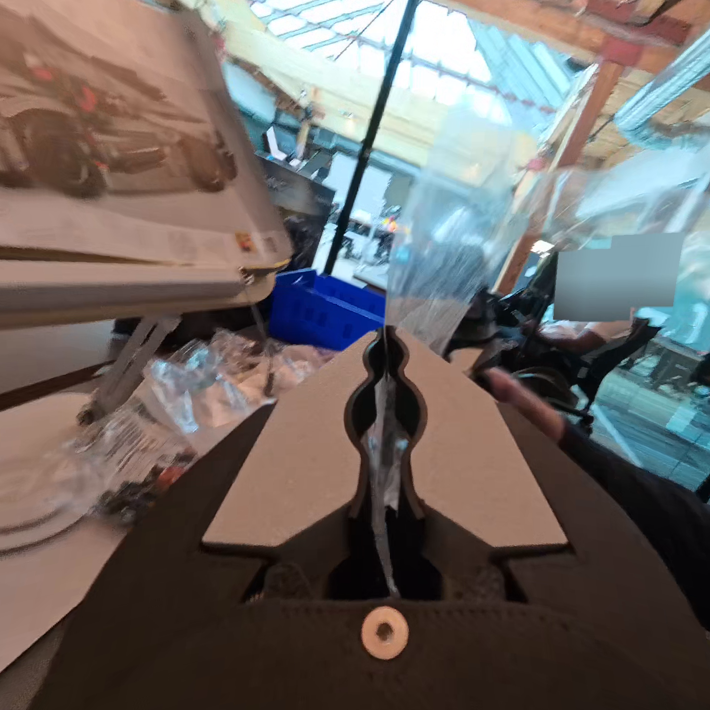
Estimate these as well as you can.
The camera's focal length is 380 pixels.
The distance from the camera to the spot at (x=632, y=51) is 320.3 cm.
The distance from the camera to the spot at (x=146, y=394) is 33.9 cm.
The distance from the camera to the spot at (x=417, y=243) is 13.7 cm.
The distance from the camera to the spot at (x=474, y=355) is 33.2 cm.
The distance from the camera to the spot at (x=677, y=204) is 374.0 cm.
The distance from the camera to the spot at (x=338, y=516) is 6.8 cm.
